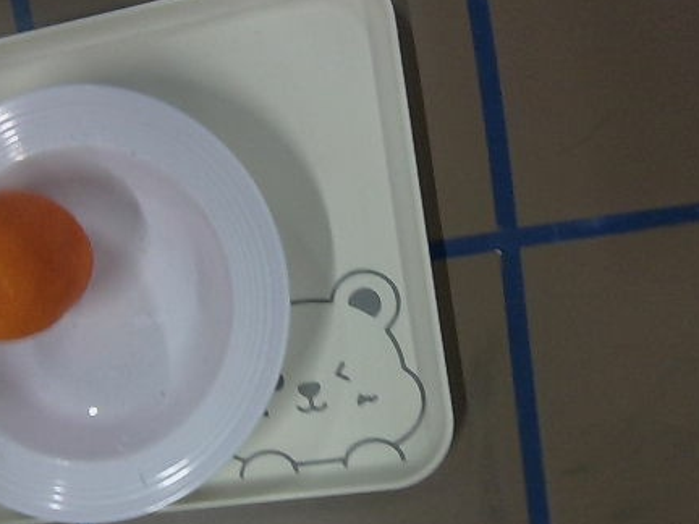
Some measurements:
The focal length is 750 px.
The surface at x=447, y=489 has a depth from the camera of 376 mm.
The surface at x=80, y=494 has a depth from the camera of 398 mm.
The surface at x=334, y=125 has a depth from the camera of 385 mm.
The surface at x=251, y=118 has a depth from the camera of 391 mm.
